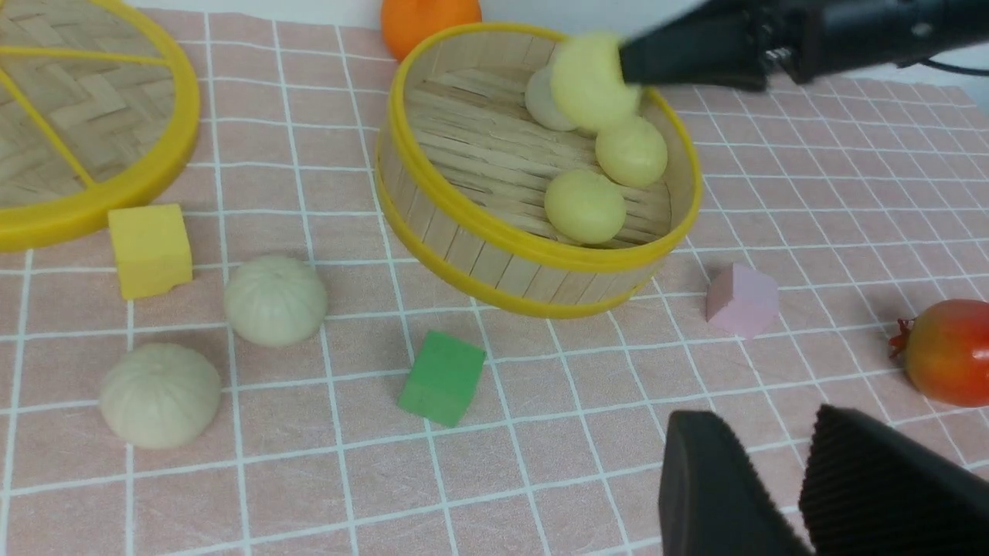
Direction in the image for moving the yellow bun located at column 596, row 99 to the yellow block located at column 152, row 252? Answer up or down.
Answer:
Down.
Looking at the gripper camera image, is the yellow bun wider than 20 millimeters? Write 1 for yes and 0 for no.
Answer:
1
For the yellow block located at column 152, row 252 to end up at the yellow bun, does it shift right or left?
Answer:
Right.
which direction does the basket located at column 468, row 163 need to be dragged to reach the yellow block located at column 152, row 252, right or left?
Answer:
Left.
